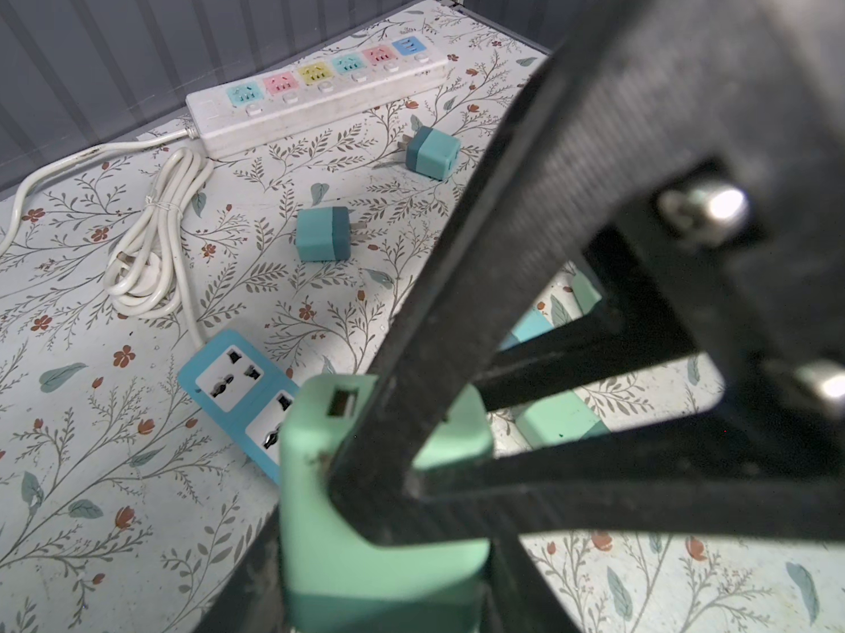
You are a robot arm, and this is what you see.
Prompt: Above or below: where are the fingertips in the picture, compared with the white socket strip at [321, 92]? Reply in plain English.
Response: In the picture, the fingertips are below the white socket strip at [321, 92].

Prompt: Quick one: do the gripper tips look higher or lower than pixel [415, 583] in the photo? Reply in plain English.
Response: The gripper tips are higher in the photo.

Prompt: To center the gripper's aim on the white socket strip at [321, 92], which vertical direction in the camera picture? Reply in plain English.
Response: Going by the hand-eye camera, the hand must shift toward the white socket strip at [321, 92] up.

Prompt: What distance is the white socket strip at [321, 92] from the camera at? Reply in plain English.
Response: Looking through the camera, the white socket strip at [321, 92] is about 16.8 inches away.

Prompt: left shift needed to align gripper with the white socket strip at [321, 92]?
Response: Yes

